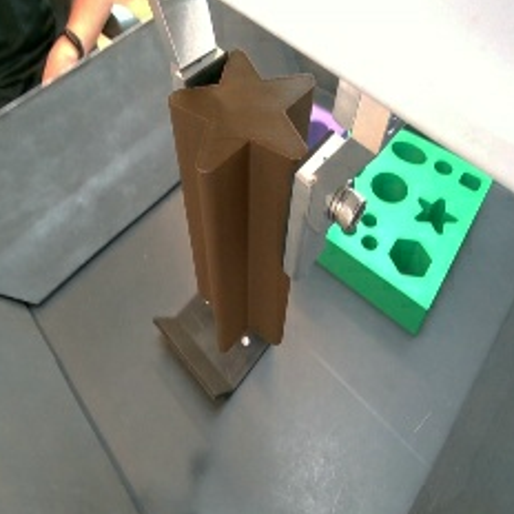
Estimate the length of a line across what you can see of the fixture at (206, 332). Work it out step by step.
True span ≈ 11.8 cm
Edge pixels: (184, 305), (243, 377)
Span in pixels = √((243 - 184)² + (377 - 305)²) = 93 px
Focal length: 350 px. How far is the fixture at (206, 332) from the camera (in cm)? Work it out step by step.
Distance = focal length · true span / span in pixels = 350 · 11.8 / 93 = 44.4 cm
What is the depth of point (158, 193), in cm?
61.3
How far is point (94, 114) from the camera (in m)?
0.575
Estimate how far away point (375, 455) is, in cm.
38.8
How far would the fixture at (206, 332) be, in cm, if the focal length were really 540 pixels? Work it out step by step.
Distance = focal length · true span / span in pixels = 540 · 11.8 / 93 = 68.5 cm
